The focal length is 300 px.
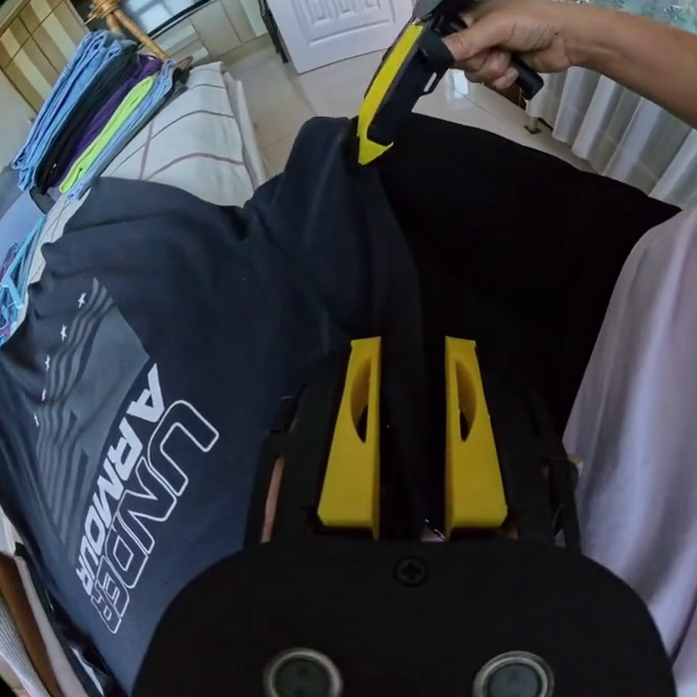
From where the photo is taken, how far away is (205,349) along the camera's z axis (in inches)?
9.57

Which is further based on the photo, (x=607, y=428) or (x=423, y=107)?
(x=423, y=107)

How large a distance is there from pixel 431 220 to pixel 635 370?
0.691 feet

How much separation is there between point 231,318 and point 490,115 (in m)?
1.56

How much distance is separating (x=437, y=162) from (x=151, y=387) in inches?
13.72

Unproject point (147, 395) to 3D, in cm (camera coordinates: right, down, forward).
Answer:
(-18.2, 4.2, 23.4)

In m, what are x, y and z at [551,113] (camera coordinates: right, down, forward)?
(0.757, -0.949, 0.751)

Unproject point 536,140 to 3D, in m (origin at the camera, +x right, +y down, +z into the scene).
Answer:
(0.774, -0.914, 0.907)

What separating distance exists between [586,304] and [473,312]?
0.09 m

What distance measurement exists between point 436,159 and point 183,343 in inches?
11.96

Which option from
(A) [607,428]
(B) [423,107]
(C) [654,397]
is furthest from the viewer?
(B) [423,107]

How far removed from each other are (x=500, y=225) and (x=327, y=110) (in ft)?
5.86

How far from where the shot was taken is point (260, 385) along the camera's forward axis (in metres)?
0.23

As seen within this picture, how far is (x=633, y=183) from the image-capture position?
57.4 cm

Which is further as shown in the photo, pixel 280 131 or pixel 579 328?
pixel 280 131

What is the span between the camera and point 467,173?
9.67 inches

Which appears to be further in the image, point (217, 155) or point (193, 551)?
point (217, 155)

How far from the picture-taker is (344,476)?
0.07 metres

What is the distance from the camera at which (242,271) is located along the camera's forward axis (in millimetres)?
268

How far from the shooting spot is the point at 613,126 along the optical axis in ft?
1.67

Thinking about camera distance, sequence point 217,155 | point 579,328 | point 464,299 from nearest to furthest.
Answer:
point 579,328
point 464,299
point 217,155

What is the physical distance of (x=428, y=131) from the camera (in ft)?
0.91

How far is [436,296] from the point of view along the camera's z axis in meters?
0.23
